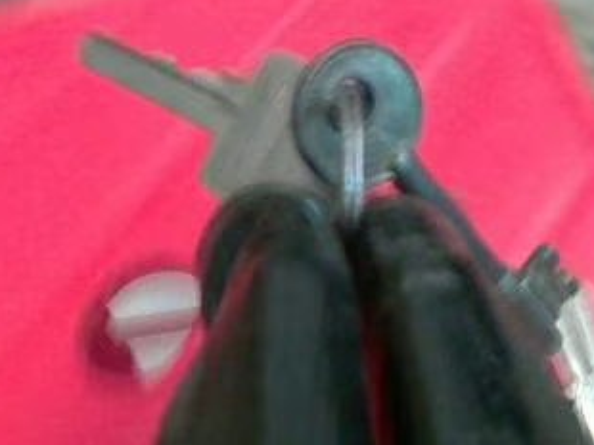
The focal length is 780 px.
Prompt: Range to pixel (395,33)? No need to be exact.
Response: 24 centimeters.

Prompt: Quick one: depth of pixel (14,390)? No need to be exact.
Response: 19 centimeters.

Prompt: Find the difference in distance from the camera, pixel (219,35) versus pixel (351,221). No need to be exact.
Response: 15 centimeters.

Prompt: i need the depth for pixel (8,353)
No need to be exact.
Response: 19 centimeters.

